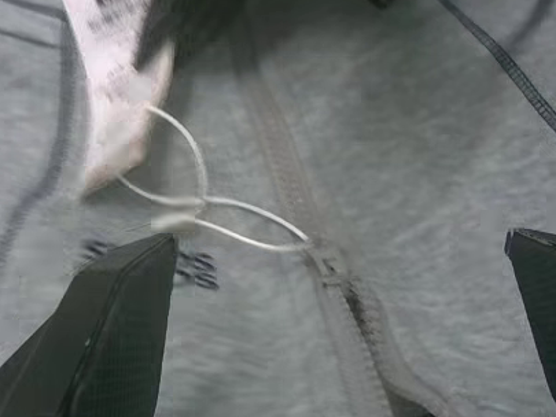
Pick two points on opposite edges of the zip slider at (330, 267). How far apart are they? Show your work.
Real span ≈ 1.4 cm
Edges: (319, 243), (339, 285)
Span in pixels = sqrt((339 - 319)^2 + (285 - 243)^2) = 47 px
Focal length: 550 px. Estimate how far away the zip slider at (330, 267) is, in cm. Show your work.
Depth = focal length * real span / span in pixels = 550 * 1.4 / 47 = 16.4 cm
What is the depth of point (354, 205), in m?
0.17
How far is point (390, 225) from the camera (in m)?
0.17
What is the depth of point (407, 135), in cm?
18.0
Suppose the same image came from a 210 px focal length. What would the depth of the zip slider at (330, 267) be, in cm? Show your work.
Depth = focal length * real span / span in pixels = 210 * 1.4 / 47 = 6.3 cm
